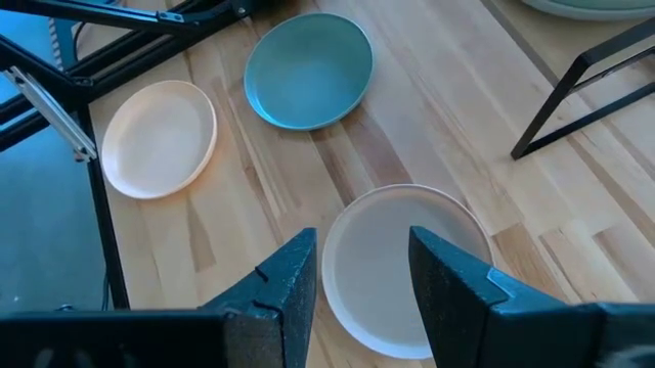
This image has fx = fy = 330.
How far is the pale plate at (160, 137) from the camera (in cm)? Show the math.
True size ≈ 18.5 cm
Edge pixels: (114, 186), (205, 95)
Size in the image = √((205 − 114)² + (186 − 95)²) = 129 px
Depth = focal length × true size ÷ size in the image = 330 × 18.5 ÷ 129 = 47.3 cm
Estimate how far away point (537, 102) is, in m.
0.40
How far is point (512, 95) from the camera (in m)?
0.41
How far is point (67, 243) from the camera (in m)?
0.51
